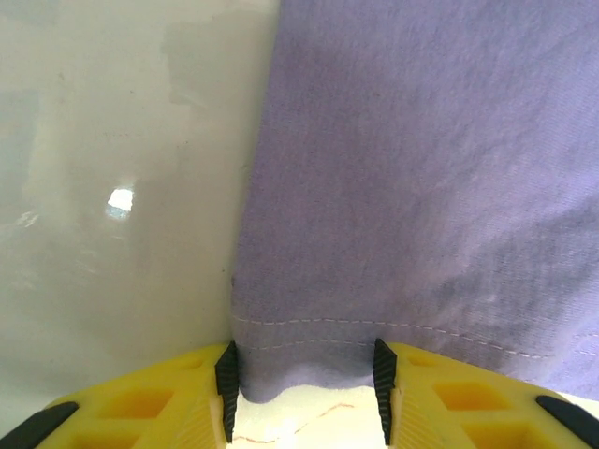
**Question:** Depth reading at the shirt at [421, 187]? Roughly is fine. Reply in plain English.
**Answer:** From the lens, the shirt at [421, 187] is about 8 cm away.

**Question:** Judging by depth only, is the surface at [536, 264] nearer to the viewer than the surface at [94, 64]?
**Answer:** nope

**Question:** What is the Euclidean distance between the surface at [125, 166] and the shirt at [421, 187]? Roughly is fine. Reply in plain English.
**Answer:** The distance separating the surface at [125, 166] and the shirt at [421, 187] is roughly 6 cm.

